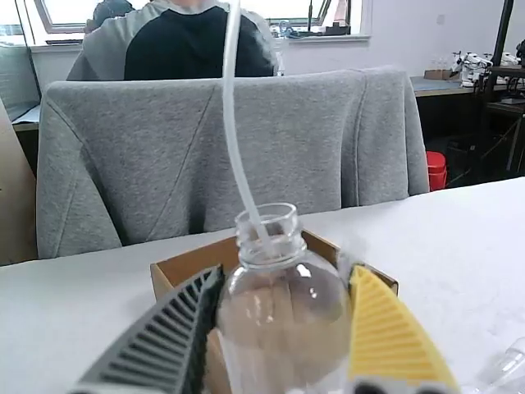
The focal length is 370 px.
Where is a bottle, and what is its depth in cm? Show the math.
Position in the image: (283, 311)
Edge pixels: (221, 298), (348, 298)
Size in the image = 348 - 221 = 127 px
Real size ≈ 4.0 cm
Distance from the camera = focal length * real size / size in the image = 370 * 4.0 / 127 = 11.7 cm
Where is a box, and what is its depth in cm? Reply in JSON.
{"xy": [207, 256], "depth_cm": 36.9}
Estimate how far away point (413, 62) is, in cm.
240.0
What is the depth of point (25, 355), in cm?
31.7
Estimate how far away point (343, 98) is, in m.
0.49
